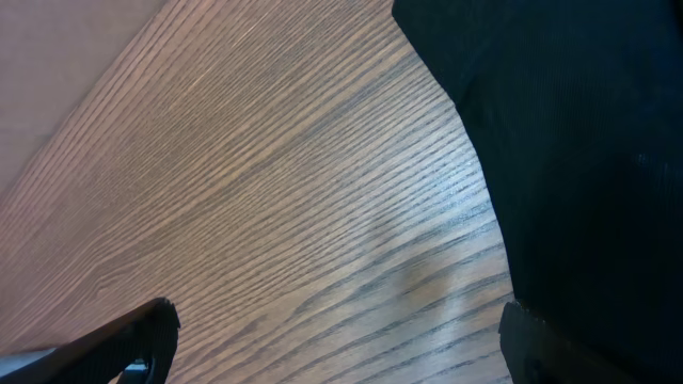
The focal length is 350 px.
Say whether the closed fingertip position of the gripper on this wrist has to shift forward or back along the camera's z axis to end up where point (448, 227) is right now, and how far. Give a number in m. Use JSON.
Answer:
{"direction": "forward", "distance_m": 0.074}

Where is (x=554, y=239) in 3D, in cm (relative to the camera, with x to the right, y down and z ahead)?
(8.8, 2.0, 14.0)

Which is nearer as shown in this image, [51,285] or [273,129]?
[273,129]

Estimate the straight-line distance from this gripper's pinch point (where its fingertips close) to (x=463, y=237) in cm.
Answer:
9.4

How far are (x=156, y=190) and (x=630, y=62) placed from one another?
29.2 cm

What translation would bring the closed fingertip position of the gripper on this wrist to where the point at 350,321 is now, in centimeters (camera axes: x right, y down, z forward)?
(0.7, 3.7, 9.5)

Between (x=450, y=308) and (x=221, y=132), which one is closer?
(x=450, y=308)

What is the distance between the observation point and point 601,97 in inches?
5.38

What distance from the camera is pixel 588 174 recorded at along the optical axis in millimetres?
135

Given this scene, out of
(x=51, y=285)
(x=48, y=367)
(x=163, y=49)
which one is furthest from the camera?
(x=51, y=285)

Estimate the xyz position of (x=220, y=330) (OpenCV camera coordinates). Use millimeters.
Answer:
(-79, 94, 232)

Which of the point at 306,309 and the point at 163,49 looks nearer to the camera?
the point at 306,309

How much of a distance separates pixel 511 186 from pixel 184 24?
255 mm

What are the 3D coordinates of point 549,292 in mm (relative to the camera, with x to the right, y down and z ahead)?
(87, 42, 142)

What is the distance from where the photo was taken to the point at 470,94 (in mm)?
162

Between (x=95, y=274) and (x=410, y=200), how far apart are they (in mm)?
287

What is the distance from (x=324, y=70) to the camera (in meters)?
0.203

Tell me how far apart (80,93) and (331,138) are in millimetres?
267

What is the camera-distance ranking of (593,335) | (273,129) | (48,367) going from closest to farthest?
(48,367)
(593,335)
(273,129)

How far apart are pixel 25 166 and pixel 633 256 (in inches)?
19.87

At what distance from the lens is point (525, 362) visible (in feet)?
0.274

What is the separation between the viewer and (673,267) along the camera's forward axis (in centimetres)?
12.2

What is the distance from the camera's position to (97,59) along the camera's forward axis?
0.961 feet

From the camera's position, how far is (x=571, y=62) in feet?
0.460

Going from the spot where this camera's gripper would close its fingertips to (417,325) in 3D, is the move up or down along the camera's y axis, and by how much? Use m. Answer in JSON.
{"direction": "down", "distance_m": 0.033}

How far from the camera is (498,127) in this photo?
152mm

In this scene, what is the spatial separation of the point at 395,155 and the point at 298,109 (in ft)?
0.226
